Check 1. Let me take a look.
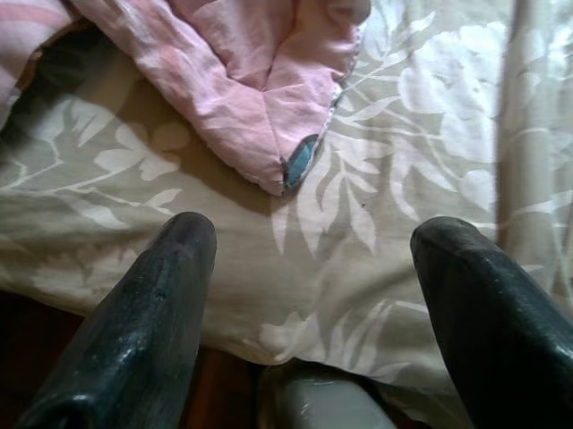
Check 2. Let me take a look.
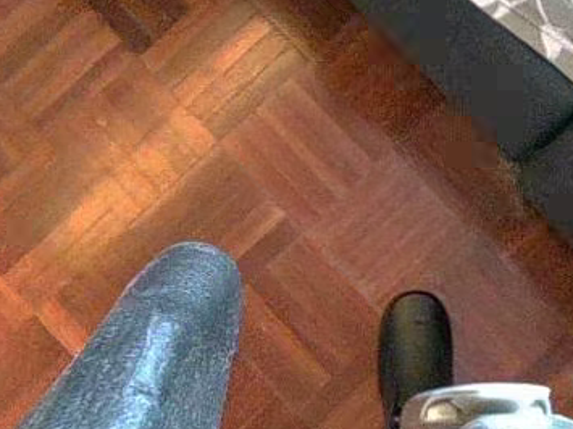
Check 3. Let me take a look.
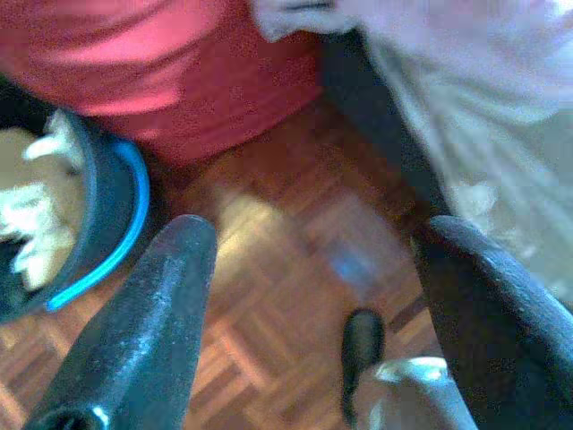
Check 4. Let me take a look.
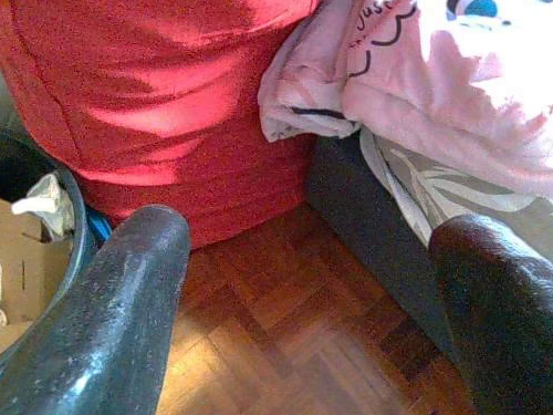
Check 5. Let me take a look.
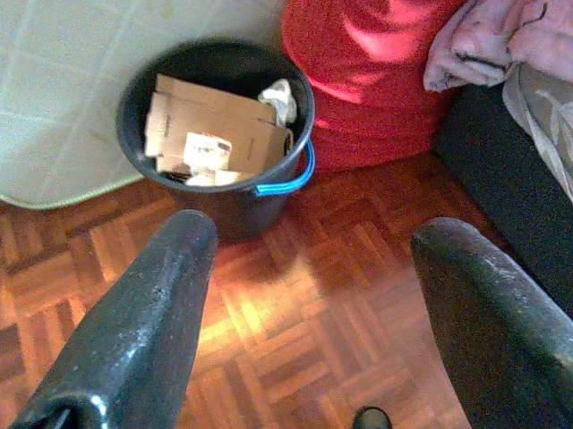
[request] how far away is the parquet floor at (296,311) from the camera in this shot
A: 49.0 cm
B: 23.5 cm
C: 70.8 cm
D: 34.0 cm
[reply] C
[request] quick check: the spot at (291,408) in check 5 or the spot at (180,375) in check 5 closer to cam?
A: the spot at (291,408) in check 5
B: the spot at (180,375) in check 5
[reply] B
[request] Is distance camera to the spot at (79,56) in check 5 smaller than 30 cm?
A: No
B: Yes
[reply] A
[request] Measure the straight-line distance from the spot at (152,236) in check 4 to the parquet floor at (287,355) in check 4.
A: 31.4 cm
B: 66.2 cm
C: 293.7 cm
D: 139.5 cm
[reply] B
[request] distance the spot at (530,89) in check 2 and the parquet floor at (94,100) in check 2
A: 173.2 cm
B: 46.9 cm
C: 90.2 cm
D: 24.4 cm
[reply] B
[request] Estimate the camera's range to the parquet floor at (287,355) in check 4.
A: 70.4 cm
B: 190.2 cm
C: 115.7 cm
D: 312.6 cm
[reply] A
